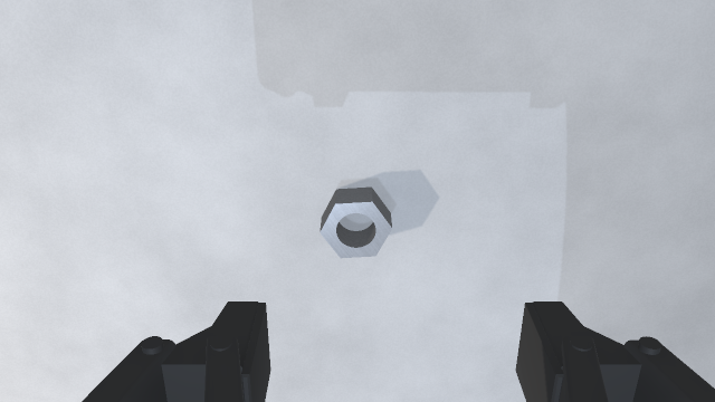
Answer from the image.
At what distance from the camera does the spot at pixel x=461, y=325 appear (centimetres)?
Looks like 29.3 centimetres.
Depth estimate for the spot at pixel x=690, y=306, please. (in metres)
Looks like 0.288 metres.
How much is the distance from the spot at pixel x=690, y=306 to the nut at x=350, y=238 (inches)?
Somewhere around 6.4 inches.
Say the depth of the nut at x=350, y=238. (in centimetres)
Somewhere near 26.3 centimetres.
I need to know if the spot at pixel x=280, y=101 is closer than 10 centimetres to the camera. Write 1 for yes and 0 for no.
0
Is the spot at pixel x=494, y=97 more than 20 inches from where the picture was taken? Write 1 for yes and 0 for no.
0
